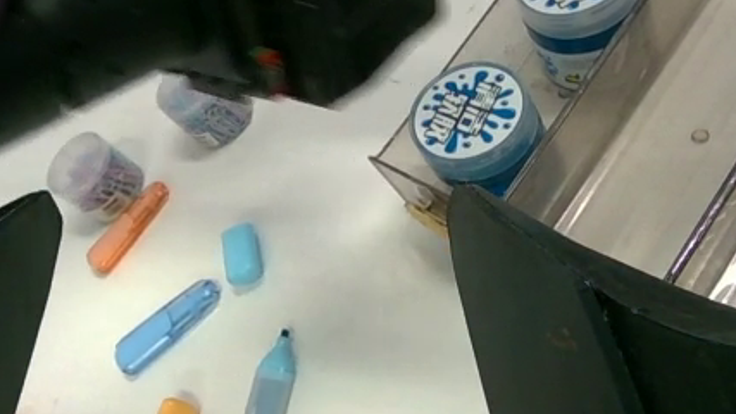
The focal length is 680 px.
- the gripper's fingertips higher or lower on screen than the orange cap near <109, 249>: higher
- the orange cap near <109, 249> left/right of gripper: left
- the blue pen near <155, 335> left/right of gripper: left
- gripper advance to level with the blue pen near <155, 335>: 0.100 m
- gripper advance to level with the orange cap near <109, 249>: 0.182 m
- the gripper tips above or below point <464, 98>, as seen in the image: below
